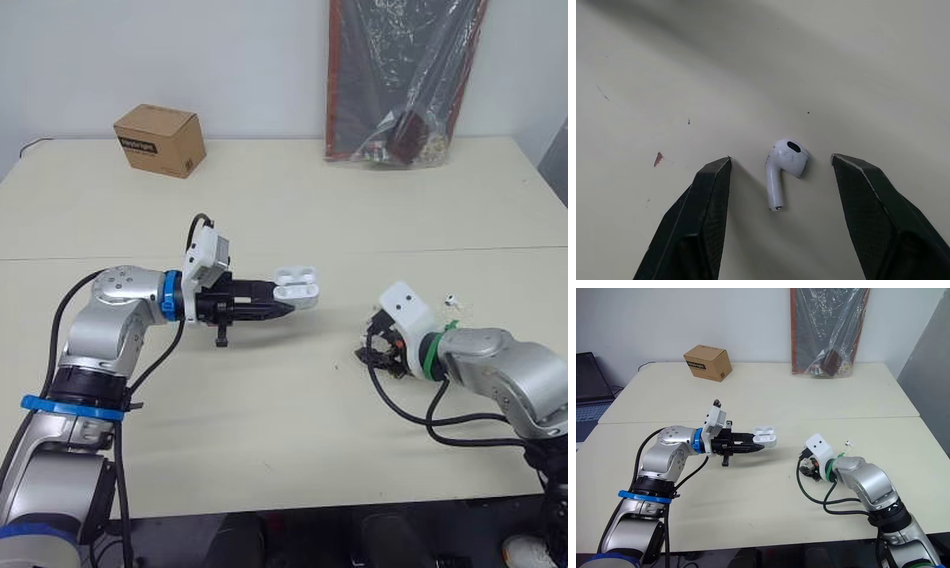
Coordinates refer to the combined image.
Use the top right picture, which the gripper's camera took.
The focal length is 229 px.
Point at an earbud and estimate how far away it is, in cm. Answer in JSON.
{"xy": [786, 159], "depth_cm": 9.8}
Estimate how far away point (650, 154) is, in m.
0.112
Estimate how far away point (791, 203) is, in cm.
9.8
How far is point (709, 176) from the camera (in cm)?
7.5
